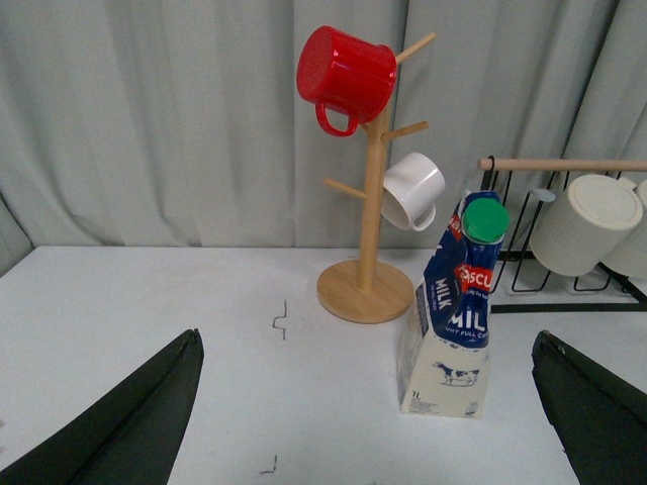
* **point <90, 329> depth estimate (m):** 0.471
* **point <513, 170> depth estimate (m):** 0.475
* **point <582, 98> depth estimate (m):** 0.509
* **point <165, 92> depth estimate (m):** 0.481
